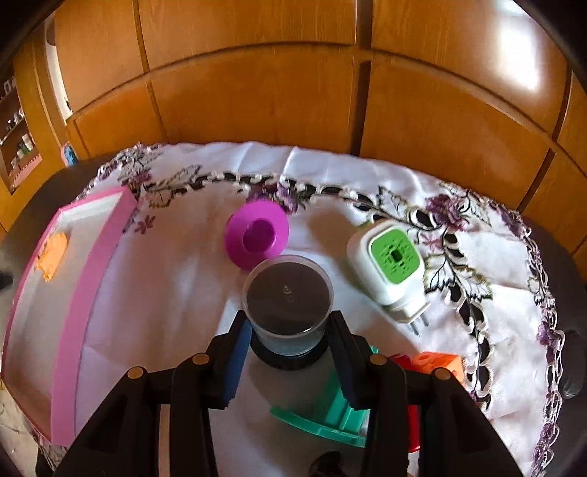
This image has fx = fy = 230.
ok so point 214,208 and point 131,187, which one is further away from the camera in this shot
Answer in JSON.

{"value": "point 131,187"}

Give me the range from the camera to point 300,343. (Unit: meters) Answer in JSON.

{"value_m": 0.103}

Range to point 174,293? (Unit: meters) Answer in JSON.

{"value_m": 0.172}

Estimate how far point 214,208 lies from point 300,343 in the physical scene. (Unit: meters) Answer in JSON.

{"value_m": 0.180}

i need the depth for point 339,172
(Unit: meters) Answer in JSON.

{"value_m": 0.268}

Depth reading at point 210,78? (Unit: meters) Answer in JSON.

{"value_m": 0.273}

